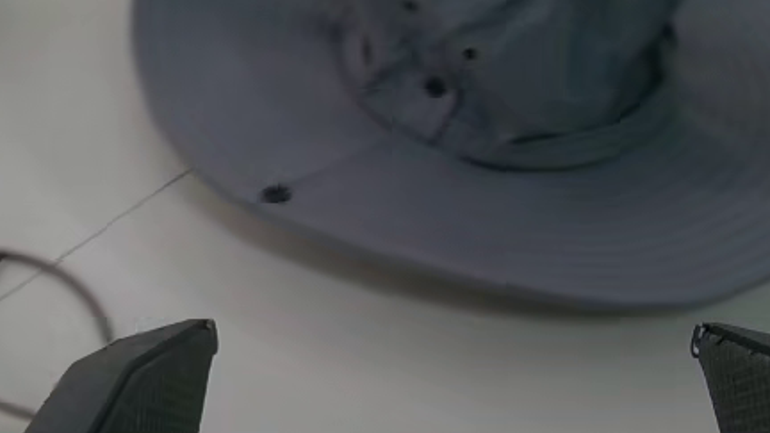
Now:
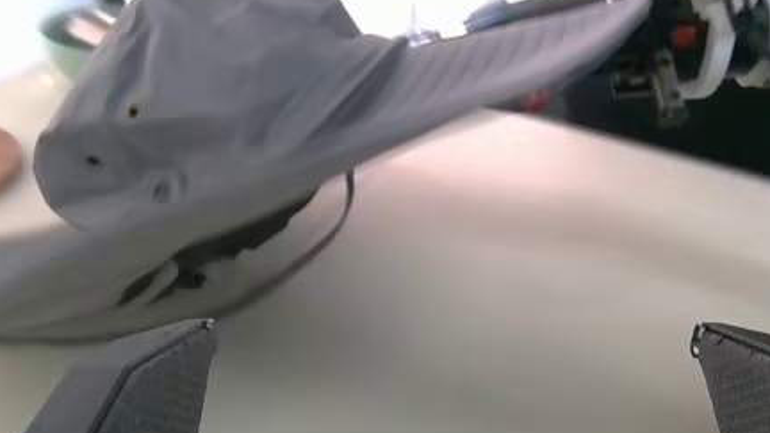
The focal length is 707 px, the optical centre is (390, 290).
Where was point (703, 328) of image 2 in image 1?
on the gripper
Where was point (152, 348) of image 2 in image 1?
on the gripper
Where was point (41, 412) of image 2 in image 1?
on the gripper
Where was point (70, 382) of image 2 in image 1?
on the gripper
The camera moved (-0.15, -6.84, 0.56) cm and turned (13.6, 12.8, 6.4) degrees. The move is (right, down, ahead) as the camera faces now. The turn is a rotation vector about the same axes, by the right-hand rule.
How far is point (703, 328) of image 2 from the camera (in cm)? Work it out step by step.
Same point in image 1: it moves with the camera, so can't triangulate
Estimated depth ≈ 10.0 cm
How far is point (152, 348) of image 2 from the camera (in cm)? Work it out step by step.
Same point in image 1: it moves with the camera, so can't triangulate
Estimated depth ≈ 8.4 cm
